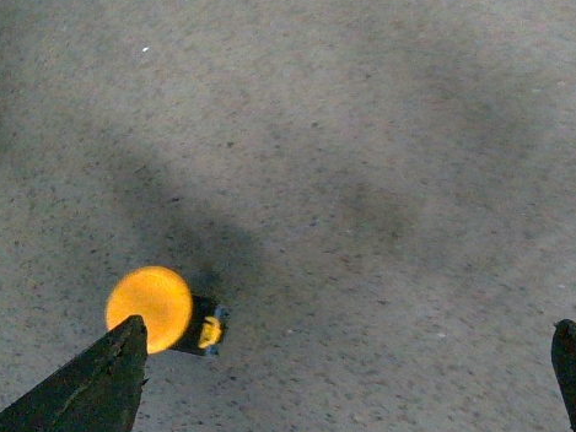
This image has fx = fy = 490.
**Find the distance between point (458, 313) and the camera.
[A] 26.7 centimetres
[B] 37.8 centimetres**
A

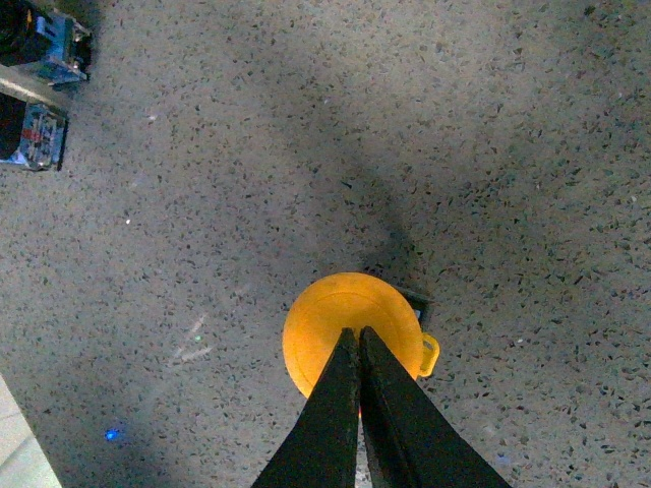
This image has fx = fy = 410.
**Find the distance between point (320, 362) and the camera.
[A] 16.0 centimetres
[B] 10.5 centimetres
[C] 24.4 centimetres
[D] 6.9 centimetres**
B

